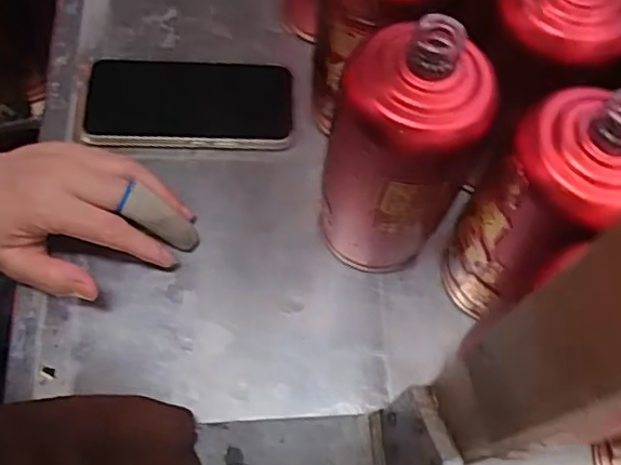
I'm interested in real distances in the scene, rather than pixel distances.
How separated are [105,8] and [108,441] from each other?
342 millimetres

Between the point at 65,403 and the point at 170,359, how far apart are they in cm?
7.3

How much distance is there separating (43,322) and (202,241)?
0.373ft

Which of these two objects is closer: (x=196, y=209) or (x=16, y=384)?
(x=16, y=384)

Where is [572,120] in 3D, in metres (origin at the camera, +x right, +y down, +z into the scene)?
(0.125, -0.053, 0.312)

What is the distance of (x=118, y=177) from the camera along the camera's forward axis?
0.415m

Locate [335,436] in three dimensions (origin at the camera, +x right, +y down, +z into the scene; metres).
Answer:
(0.015, 0.122, 0.392)

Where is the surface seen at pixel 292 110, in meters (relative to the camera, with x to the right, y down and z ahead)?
(-0.014, -0.092, 0.498)

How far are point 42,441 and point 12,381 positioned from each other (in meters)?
0.064

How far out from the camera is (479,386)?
0.252 metres

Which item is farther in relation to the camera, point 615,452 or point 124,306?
point 124,306

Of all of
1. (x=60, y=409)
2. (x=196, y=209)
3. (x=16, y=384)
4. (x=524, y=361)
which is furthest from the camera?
(x=196, y=209)

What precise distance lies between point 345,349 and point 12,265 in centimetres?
21.5

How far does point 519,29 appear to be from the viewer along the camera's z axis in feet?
1.192

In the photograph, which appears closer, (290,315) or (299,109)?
(290,315)

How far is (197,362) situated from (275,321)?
5.6 cm

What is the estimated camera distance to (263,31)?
1.742 ft

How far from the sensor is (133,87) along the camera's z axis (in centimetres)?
49.4

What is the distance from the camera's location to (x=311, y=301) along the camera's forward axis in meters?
0.438

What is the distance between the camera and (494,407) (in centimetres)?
23.6

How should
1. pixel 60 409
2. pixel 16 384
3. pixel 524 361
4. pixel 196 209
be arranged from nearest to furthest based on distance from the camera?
pixel 524 361
pixel 60 409
pixel 16 384
pixel 196 209

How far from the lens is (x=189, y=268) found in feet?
1.454

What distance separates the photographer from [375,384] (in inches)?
16.50
